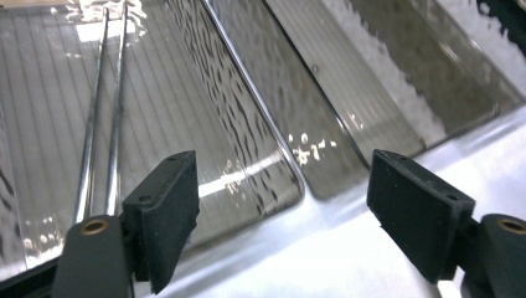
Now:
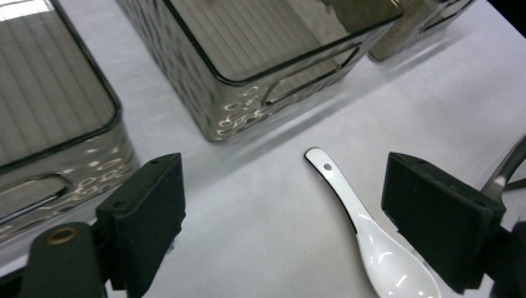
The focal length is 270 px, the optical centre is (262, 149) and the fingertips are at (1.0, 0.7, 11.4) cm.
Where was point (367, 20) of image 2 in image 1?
[465, 117]
